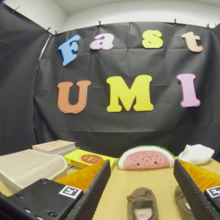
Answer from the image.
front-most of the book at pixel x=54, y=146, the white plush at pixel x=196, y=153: the white plush
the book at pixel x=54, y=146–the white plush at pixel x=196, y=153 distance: 32 inches
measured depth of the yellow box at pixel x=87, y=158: 26 inches
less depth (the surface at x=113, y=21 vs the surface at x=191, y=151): the surface at x=191, y=151
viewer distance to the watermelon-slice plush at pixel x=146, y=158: 23 inches
